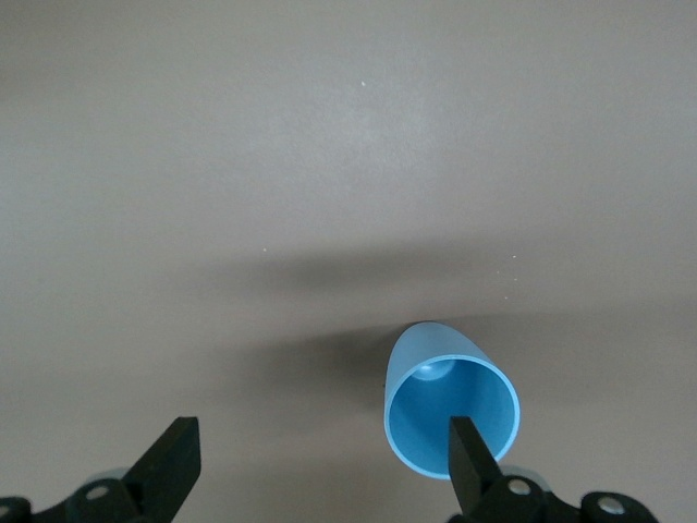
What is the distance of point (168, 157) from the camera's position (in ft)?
1.041

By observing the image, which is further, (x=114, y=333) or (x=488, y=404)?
(x=114, y=333)

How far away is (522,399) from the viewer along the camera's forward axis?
0.353m

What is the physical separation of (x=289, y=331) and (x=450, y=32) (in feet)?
0.836

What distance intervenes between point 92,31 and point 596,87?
0.366 meters

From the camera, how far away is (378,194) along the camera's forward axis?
321 mm

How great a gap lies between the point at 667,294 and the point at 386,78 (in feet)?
0.912

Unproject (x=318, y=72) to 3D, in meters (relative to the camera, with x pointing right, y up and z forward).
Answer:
(-0.024, 0.140, 0.304)

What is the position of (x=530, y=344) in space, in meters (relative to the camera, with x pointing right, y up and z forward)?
(0.146, -0.064, 0.344)

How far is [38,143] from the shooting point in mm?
316

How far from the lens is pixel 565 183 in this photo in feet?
1.041

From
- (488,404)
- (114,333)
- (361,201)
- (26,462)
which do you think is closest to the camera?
(488,404)

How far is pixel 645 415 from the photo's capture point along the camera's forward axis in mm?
355

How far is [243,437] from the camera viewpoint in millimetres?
364

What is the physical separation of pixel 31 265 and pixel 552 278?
1.366 feet

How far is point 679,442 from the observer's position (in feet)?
1.178

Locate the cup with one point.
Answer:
[450,414]

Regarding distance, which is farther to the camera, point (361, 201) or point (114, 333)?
point (114, 333)
